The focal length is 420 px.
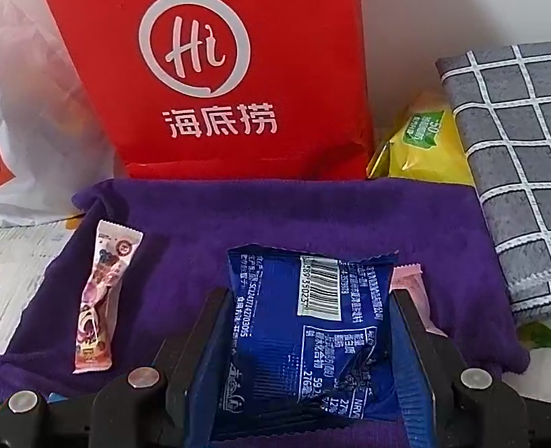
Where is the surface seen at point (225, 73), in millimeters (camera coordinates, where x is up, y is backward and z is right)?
(105, -277, -36)

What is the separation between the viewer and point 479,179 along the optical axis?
0.267m

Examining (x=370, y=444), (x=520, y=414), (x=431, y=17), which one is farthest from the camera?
(x=431, y=17)

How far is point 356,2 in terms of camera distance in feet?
0.773

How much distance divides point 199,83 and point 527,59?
27.1 centimetres

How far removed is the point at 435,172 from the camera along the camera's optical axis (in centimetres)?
29.9

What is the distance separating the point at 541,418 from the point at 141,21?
30.2 cm

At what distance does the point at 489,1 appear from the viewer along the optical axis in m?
0.301

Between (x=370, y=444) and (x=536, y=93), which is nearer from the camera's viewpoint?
(x=370, y=444)

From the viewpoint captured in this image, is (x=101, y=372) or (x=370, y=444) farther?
(x=101, y=372)

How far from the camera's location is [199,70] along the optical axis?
0.917ft

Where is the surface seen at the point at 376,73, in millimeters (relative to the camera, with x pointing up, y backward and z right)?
(146, -377, 97)

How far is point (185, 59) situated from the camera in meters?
0.274

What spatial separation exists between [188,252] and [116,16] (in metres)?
0.195

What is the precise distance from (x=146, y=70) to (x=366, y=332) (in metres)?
0.260

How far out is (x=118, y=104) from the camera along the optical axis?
12.52 inches

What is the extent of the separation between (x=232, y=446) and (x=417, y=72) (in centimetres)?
35.4

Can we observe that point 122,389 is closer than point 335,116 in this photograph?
Yes

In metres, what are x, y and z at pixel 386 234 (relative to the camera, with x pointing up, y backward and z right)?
(-0.009, -0.302, 0.083)

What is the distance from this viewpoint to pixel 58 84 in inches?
13.44

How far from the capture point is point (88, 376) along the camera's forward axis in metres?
0.270

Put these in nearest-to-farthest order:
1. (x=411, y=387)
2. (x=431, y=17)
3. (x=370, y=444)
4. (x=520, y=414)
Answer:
(x=520, y=414) → (x=411, y=387) → (x=370, y=444) → (x=431, y=17)

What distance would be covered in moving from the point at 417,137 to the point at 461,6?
140 mm
